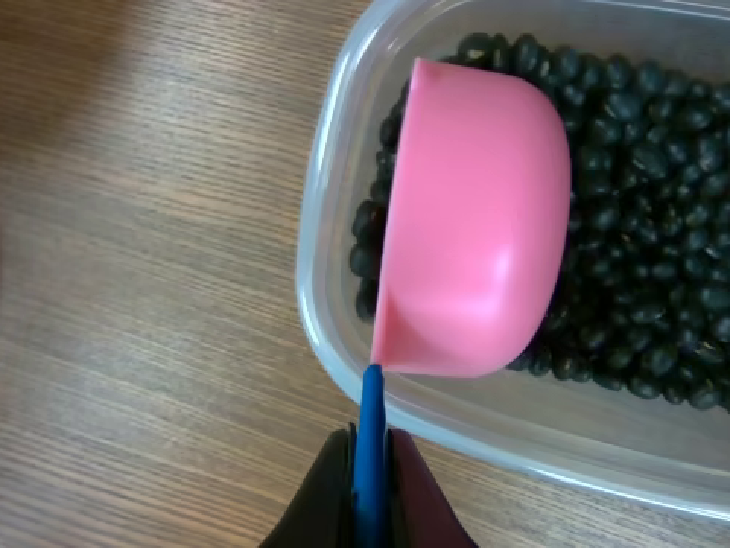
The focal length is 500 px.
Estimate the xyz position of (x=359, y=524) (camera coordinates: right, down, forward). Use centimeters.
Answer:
(-0.1, 3.4, 6.7)

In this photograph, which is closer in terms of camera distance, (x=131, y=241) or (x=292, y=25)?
(x=292, y=25)

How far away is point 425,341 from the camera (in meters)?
0.11

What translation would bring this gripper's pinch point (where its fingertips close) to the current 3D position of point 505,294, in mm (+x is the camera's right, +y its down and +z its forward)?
(29, -30, 9)

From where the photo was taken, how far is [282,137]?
0.617ft

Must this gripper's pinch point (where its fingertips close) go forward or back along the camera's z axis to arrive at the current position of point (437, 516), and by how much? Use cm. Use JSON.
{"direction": "back", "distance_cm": 3.3}

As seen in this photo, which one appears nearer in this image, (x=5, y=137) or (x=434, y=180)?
(x=434, y=180)

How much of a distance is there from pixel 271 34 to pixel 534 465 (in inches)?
6.54

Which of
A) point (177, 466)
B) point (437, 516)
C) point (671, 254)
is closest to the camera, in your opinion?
point (437, 516)

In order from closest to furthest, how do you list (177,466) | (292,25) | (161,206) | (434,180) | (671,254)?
(434,180) < (671,254) < (292,25) < (161,206) < (177,466)

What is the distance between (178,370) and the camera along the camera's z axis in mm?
222

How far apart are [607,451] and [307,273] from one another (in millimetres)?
152

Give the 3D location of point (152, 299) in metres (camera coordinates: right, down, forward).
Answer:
(-0.092, 0.011, 0.215)

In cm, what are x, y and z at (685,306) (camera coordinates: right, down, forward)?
(8.9, 0.9, 13.5)

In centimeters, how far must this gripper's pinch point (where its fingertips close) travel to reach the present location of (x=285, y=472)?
14.7

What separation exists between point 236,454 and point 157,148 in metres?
0.14

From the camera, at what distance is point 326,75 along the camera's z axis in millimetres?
180

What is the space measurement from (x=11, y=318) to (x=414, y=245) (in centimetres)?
22.0

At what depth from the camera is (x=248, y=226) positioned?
7.85 inches

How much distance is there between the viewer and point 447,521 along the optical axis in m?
0.06

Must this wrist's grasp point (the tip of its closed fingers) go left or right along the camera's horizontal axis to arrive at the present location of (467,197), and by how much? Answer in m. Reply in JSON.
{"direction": "right", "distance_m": 0.020}

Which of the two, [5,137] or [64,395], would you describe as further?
[64,395]

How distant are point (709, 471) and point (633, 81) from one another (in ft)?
0.52

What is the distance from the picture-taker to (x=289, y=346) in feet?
0.69

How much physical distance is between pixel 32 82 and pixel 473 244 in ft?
0.65

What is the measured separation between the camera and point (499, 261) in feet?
0.34

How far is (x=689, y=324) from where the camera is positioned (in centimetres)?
13.4
